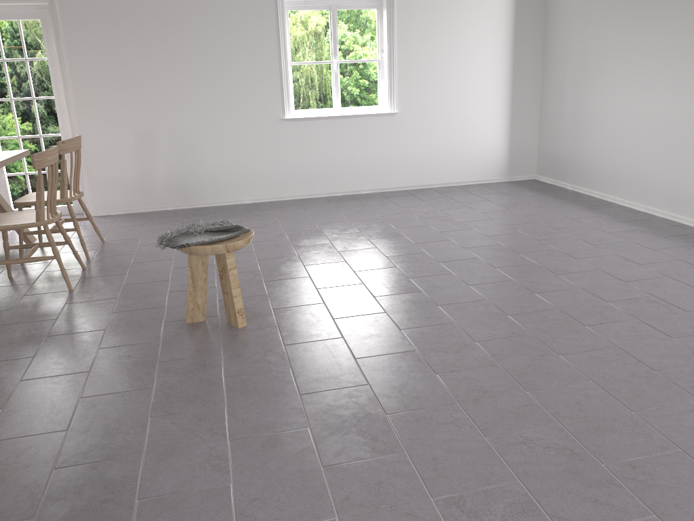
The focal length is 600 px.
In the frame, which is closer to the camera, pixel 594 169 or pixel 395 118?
pixel 594 169

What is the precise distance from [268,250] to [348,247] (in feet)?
2.04

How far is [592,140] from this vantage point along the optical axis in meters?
5.99

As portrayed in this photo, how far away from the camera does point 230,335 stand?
3.14 meters

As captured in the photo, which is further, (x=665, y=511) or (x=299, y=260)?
(x=299, y=260)

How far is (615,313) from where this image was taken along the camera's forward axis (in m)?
3.21

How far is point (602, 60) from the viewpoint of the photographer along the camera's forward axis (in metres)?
5.70

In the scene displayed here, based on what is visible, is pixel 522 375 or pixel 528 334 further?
pixel 528 334

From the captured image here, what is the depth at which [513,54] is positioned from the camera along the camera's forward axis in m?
6.61

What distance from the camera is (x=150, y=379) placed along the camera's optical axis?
271cm

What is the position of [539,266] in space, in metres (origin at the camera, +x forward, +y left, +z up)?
(4.02, -1.29, -0.04)

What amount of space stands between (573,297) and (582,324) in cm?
38

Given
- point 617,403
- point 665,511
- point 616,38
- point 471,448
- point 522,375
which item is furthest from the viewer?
point 616,38

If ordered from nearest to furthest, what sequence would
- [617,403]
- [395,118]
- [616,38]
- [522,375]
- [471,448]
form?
1. [471,448]
2. [617,403]
3. [522,375]
4. [616,38]
5. [395,118]

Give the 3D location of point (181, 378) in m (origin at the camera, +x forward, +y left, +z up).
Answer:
(2.71, 0.74, -0.53)

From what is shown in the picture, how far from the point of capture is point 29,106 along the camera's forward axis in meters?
5.87

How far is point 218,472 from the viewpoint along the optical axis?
6.74 ft

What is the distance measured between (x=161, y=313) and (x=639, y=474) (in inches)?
101

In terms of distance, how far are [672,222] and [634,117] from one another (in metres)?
1.06

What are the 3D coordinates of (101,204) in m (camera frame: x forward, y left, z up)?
(6.07, 2.48, 0.56)

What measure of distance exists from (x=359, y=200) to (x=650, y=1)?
3131mm

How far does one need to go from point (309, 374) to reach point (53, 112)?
4.66m

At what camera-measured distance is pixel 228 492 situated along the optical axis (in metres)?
1.96
